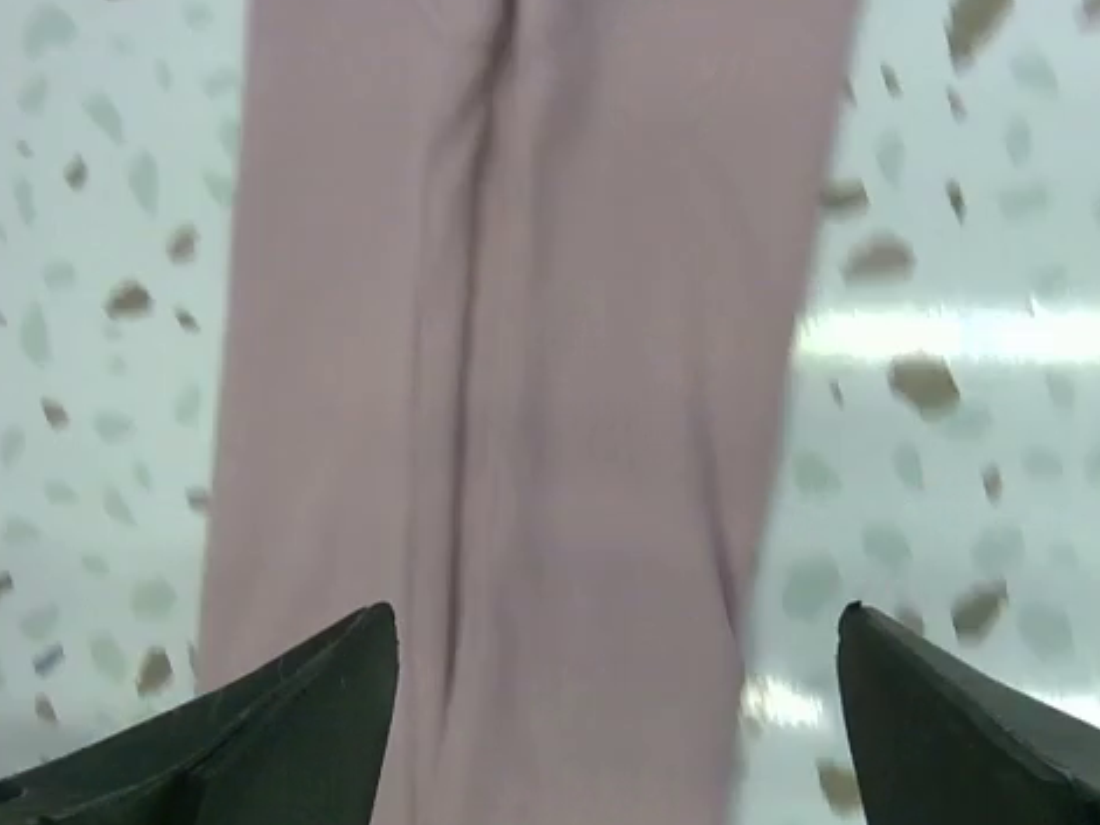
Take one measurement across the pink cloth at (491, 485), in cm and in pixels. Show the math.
Real size: about 18.8 cm
Opposite edges: (219, 464), (764, 506)
Apparent size = sqrt((764 - 219)^2 + (506 - 464)^2) = 547 px
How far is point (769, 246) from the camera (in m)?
0.274
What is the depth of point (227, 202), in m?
0.307
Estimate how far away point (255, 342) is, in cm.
31.1
